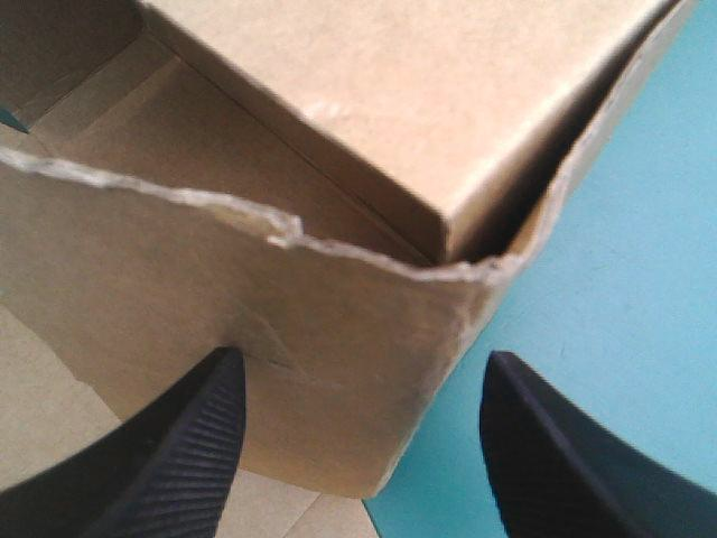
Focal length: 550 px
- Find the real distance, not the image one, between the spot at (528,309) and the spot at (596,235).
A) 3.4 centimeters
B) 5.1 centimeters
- B)
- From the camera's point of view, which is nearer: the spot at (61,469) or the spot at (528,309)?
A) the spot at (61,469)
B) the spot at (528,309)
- A)
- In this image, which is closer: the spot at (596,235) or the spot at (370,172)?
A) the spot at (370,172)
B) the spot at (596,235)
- A)
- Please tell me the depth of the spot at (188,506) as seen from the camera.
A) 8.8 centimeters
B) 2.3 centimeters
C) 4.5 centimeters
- A)
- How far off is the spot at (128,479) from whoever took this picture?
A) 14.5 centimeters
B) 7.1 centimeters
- B)
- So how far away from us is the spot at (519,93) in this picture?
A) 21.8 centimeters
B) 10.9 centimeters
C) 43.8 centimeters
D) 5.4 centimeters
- B)
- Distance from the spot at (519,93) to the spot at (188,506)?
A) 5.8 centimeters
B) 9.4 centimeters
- B)
